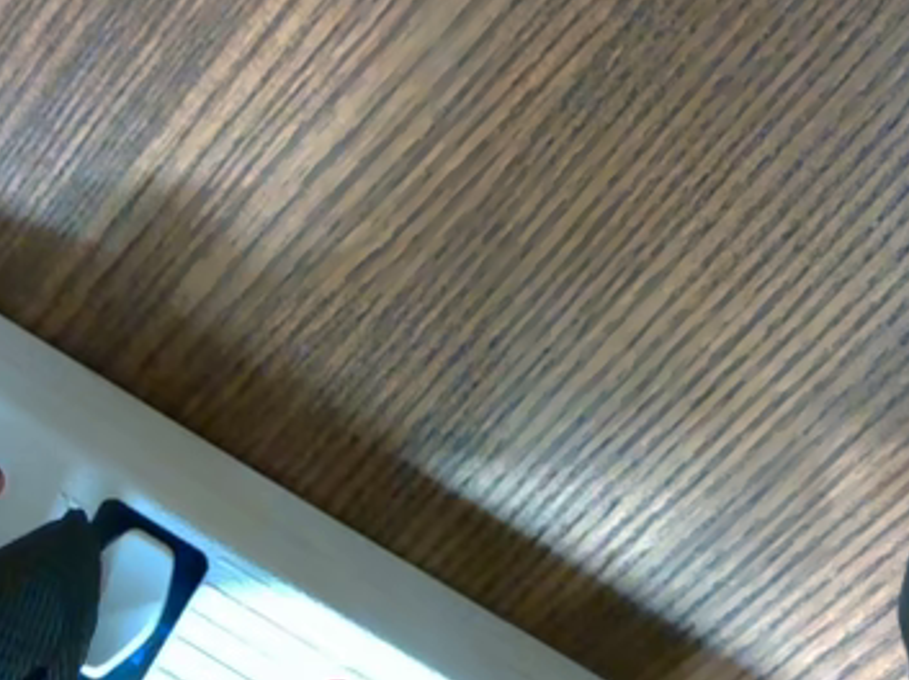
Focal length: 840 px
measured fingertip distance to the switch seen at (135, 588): 4.6 centimeters
